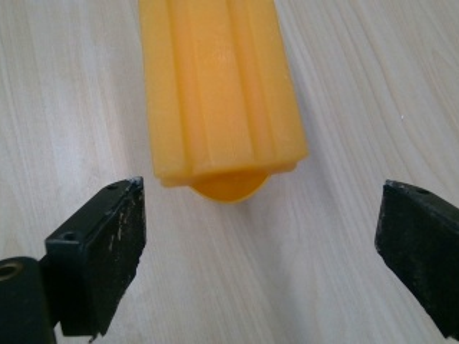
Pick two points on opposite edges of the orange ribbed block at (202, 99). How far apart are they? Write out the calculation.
Real size ≈ 7.1 cm
Edges: (147, 104), (292, 92)
Size in the image = sqrt((292 - 147)^2 + (104 - 92)^2) = 145 px
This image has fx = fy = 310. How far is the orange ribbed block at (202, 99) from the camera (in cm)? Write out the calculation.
Depth = focal length * real size / size in the image = 310 * 7.1 / 145 = 15.2 cm
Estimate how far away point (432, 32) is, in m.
0.267
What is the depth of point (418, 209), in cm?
7.8
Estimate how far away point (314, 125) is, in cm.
24.0
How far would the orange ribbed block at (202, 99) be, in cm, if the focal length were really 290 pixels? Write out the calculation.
Depth = focal length * real size / size in the image = 290 * 7.1 / 145 = 14.2 cm
